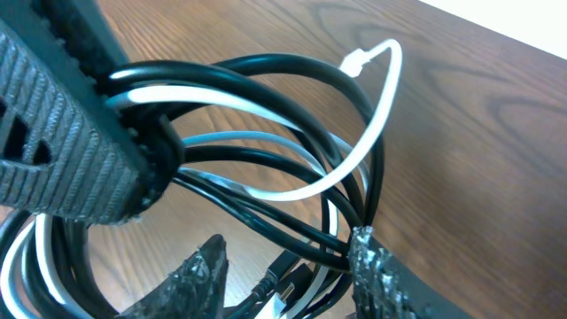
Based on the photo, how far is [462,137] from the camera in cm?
30.9

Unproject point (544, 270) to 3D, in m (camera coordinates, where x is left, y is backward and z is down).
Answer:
(-0.223, -0.241, 0.095)

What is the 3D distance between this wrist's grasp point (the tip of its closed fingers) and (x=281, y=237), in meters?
0.015

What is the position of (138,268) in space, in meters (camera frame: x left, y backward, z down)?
(0.153, -0.307, 0.119)

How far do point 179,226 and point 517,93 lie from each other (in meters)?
0.410

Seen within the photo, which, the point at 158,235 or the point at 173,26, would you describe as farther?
the point at 173,26

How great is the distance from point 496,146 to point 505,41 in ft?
0.523

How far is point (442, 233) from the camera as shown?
10.58 inches

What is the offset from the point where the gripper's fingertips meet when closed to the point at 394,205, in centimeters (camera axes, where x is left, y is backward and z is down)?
(-11.5, -19.4, 1.2)

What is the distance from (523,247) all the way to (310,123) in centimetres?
27.6

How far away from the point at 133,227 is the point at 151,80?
1.057 ft

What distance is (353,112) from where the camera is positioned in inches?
13.81

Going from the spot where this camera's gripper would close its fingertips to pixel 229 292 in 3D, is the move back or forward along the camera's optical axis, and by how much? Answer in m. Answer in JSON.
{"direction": "forward", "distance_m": 0.183}

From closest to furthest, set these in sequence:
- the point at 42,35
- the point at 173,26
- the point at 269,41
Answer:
1. the point at 42,35
2. the point at 269,41
3. the point at 173,26

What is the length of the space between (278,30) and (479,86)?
28.6cm

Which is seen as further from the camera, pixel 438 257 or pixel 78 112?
pixel 438 257

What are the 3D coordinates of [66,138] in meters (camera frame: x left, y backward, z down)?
(0.037, -0.050, -0.003)

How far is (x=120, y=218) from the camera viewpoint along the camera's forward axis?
5.5 cm

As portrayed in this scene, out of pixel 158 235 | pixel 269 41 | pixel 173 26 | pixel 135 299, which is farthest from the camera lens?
pixel 173 26

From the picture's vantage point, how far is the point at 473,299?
240mm

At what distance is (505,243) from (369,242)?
251mm

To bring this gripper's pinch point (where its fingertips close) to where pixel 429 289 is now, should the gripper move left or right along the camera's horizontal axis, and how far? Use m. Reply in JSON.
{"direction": "right", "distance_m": 0.031}

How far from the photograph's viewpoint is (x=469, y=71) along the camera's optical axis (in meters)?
0.347

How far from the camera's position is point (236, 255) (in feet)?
0.966

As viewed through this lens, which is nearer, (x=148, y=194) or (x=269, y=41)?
(x=148, y=194)

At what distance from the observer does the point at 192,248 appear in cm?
30.7

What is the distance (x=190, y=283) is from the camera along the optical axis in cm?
6.4
